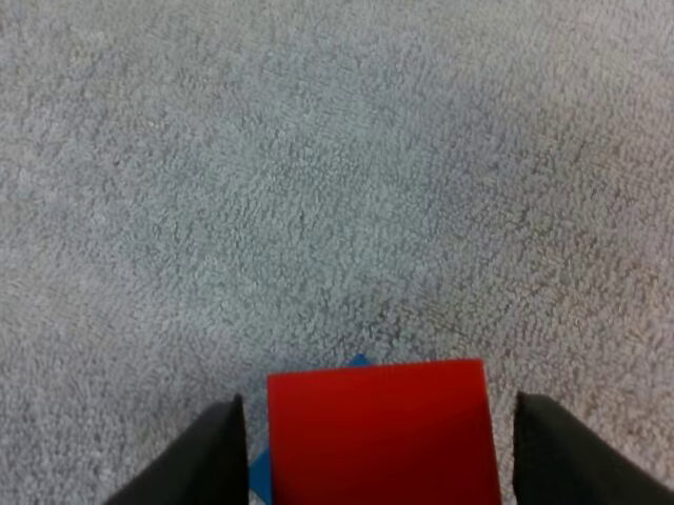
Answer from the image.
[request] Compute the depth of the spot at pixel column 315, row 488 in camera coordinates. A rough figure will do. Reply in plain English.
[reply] About 4 inches.
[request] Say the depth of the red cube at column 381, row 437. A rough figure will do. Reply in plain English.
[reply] It's about 4 inches away.
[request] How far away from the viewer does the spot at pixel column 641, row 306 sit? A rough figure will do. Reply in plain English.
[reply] Close to 8 inches.
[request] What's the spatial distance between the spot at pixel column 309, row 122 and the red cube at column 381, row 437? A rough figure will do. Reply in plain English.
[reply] About 5 inches apart.
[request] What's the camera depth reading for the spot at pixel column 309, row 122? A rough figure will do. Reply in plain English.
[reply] Depth: 8 inches.
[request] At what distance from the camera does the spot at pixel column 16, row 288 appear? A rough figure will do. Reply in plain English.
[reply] Maybe 8 inches.
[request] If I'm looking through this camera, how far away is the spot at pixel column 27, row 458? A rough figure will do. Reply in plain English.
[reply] About 7 inches.
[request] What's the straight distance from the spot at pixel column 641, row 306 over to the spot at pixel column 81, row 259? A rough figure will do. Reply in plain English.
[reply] roughly 7 inches
